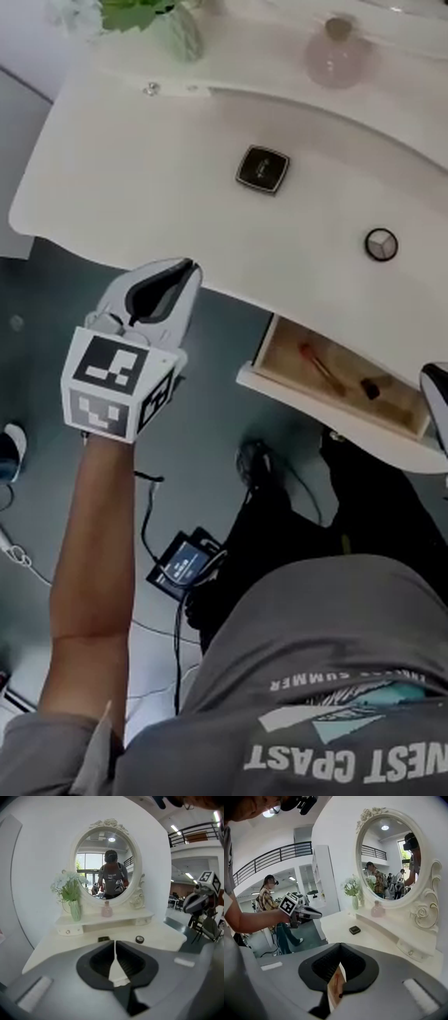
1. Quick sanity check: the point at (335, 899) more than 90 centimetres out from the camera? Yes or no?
yes
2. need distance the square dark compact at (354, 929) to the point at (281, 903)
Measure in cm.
45.1 centimetres
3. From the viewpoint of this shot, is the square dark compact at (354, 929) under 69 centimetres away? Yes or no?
yes
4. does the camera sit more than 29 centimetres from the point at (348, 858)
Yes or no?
yes
